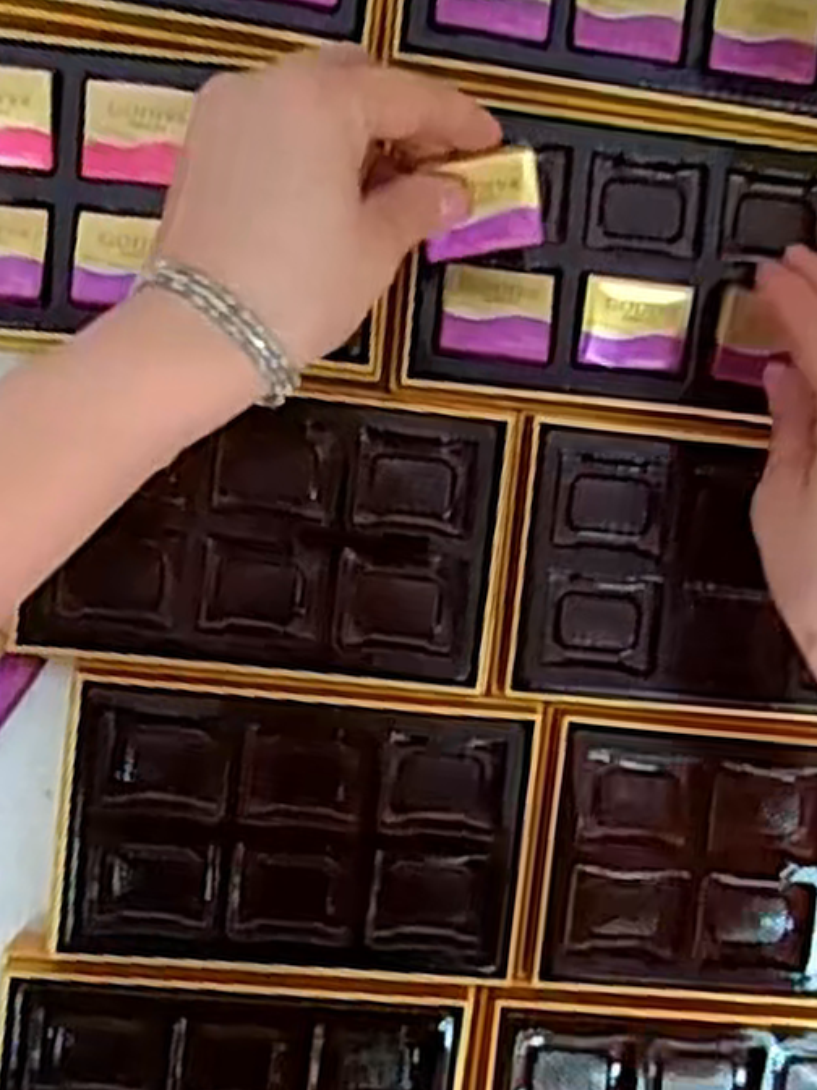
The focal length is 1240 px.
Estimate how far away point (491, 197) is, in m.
0.40
